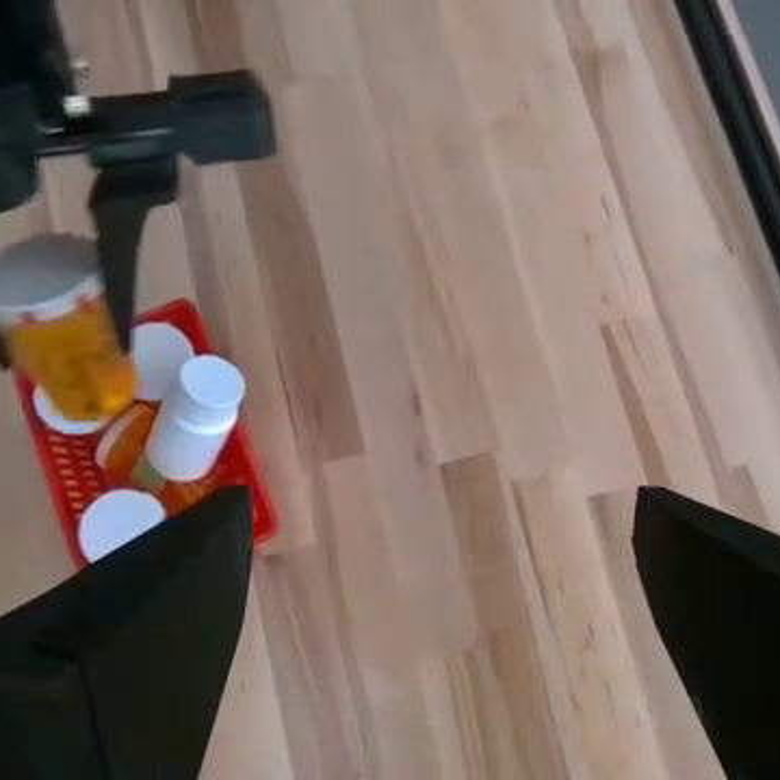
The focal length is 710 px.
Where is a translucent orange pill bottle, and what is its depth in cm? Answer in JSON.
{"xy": [40, 291], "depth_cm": 25.0}
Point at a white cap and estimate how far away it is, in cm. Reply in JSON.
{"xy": [122, 516], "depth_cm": 38.3}
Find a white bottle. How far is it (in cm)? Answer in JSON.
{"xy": [198, 412], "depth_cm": 37.3}
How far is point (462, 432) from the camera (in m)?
0.471
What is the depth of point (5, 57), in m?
0.170
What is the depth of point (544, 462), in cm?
46.9
